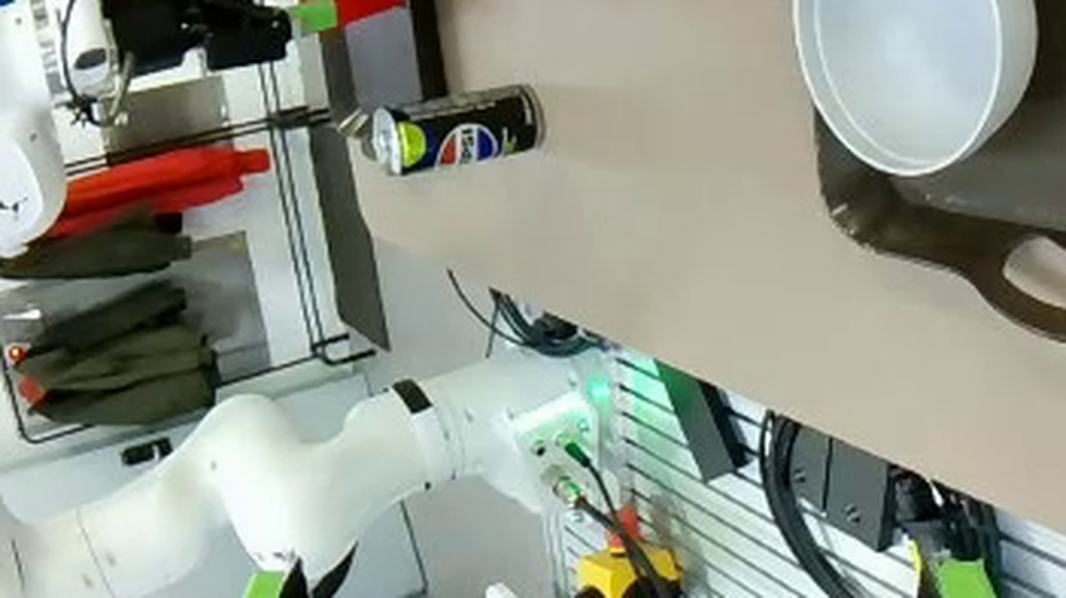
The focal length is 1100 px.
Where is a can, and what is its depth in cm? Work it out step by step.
Pixel: (447, 132)
Opposite edges: (370, 145), (538, 116)
Apparent size = √((538 - 370)² + (145 - 116)²) = 170 px
Real size ≈ 12.6 cm
Depth = focal length · real size / apparent size = 1100 · 12.6 / 170 = 81.5 cm
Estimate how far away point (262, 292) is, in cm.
425.8
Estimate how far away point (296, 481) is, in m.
1.020
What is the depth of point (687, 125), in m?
0.642
